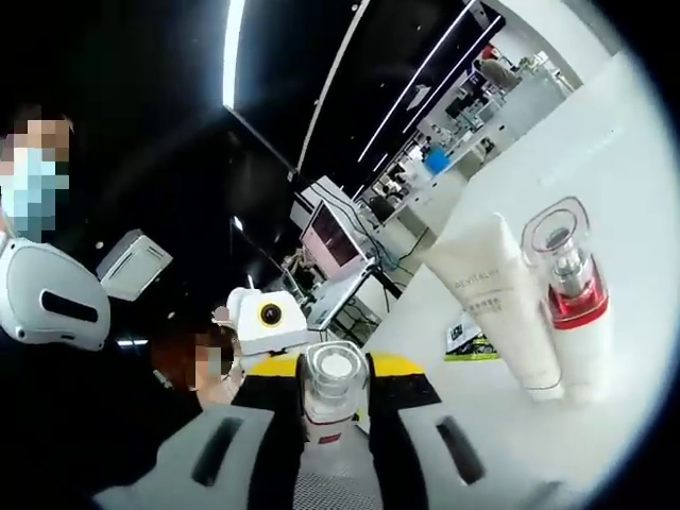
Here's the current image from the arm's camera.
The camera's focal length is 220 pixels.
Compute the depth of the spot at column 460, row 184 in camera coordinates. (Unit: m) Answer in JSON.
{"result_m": 2.354}
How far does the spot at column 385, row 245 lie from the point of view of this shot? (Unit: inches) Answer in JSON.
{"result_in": 148.9}
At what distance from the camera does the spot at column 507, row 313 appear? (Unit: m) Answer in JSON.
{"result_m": 0.094}
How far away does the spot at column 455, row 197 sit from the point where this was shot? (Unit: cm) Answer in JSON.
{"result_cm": 237.9}
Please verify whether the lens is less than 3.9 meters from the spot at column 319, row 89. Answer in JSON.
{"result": true}
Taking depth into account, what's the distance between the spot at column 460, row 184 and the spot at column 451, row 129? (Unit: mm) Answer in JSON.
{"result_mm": 2818}
